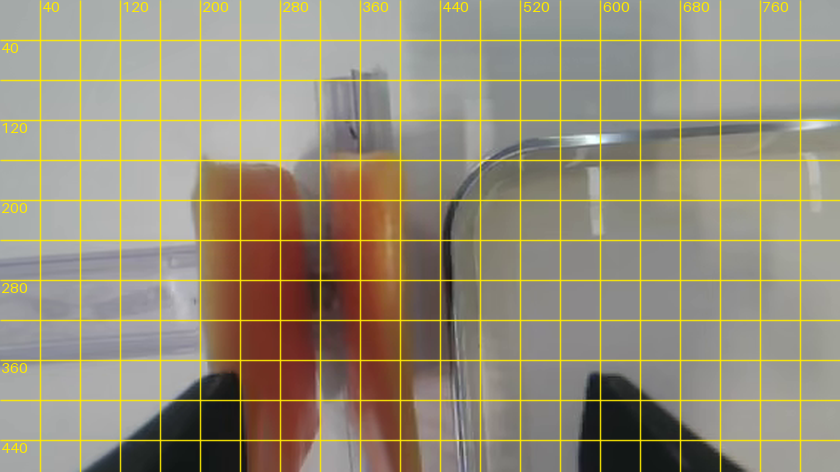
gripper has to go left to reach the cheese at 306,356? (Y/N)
Y

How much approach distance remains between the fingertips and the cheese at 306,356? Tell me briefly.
Close to 81 mm.

